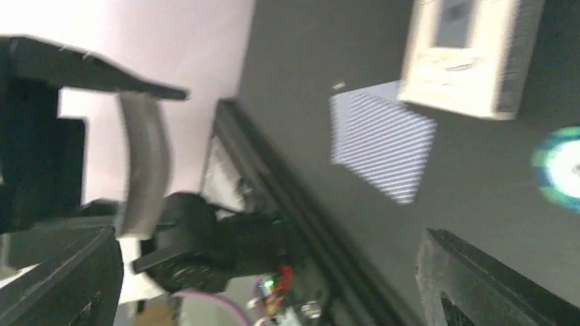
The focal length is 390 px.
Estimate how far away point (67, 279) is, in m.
0.07
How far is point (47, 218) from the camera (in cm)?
20.4
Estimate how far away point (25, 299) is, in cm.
6.0
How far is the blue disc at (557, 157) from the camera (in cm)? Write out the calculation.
Physical span ~ 3.4 cm
Edge pixels: (557, 131), (557, 204)
Span in the image = 204 - 131 = 73 px
Depth = focal length * physical span / span in the image = 390 * 3.4 / 73 = 18.2 cm
